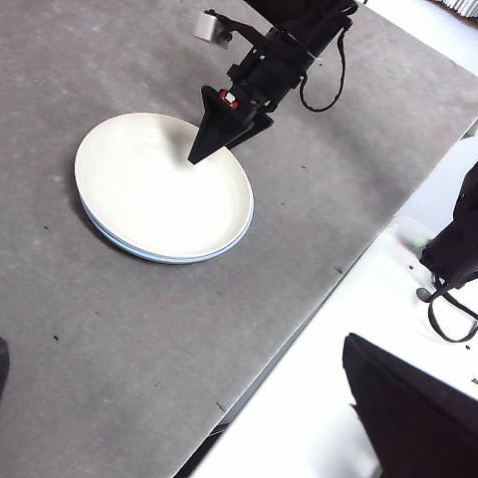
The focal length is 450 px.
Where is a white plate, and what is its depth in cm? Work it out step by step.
Position in the image: (164, 208)
Endpoints: (87, 136), (236, 242)
Span in the image = sqrt((236 - 87)^2 + (242 - 136)^2) = 183 px
True span: about 20.3 cm
Distance from the camera = focal length * true span / span in the image = 450 * 20.3 / 183 = 49.9 cm
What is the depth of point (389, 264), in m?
0.537
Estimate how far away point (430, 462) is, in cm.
8.6
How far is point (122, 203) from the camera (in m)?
0.496
